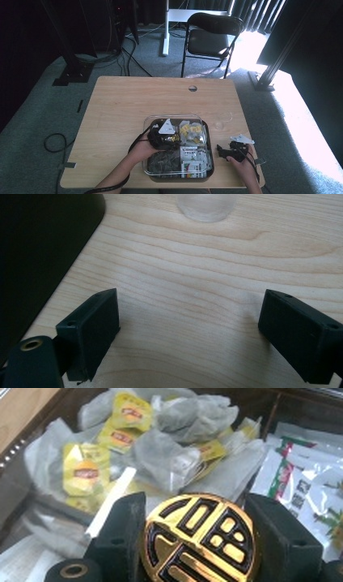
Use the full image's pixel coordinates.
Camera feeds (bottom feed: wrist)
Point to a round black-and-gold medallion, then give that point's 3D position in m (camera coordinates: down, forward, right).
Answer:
(199, 552), at (0.020, 0.091, 0.008)

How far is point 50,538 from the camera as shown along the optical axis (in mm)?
162

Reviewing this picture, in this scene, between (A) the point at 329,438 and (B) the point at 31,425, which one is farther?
(A) the point at 329,438

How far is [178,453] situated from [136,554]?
10.4 centimetres

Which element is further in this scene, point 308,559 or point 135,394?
point 135,394

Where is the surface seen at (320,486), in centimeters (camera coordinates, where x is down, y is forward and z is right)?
(0.1, 17.4, 8.1)

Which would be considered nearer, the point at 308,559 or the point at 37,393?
the point at 308,559

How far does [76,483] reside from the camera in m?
0.19

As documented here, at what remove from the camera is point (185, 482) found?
0.17 m

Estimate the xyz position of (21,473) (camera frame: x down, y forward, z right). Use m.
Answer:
(-0.006, 0.175, -0.084)

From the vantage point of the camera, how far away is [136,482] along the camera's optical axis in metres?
0.18

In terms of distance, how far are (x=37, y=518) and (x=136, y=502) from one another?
0.08m

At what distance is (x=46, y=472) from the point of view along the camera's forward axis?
0.18 meters

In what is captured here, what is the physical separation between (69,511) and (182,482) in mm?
62

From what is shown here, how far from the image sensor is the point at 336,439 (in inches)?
8.41

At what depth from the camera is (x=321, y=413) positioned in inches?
8.23

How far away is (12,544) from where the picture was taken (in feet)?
0.61

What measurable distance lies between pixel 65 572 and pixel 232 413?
0.17m
